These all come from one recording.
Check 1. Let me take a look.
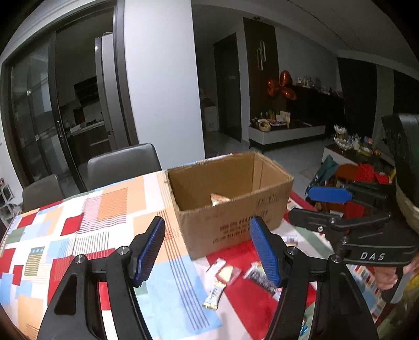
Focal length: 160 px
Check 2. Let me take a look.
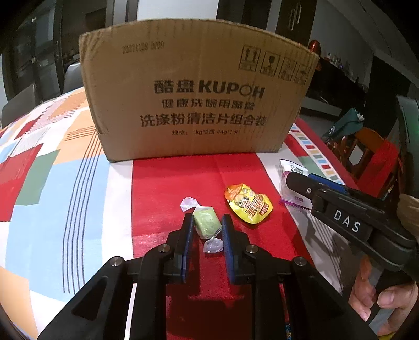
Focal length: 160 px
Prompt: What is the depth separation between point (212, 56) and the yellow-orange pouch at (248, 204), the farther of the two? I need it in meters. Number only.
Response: 0.04

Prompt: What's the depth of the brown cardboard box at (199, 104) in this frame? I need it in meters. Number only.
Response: 0.14

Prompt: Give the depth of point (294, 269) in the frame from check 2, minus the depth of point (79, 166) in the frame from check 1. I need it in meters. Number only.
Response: -2.61

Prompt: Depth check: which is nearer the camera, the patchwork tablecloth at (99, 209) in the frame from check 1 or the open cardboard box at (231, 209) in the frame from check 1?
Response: open cardboard box

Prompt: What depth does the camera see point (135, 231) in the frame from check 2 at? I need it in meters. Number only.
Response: 0.13

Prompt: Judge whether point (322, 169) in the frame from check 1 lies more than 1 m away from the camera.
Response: no

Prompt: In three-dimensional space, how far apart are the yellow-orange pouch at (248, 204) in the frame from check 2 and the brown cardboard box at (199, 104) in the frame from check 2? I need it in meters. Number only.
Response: 0.10

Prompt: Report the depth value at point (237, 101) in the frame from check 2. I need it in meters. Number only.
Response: 0.14

